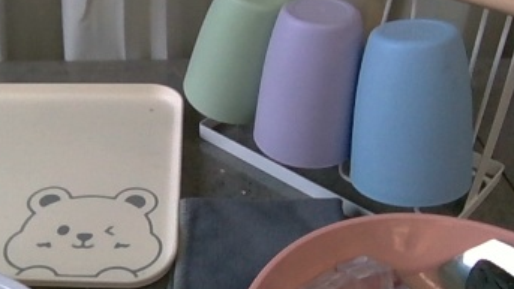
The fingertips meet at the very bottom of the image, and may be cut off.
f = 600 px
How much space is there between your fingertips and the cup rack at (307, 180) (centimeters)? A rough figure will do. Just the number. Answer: 38
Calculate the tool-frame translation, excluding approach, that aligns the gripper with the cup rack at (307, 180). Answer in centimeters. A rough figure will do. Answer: 10 to the right, 19 down
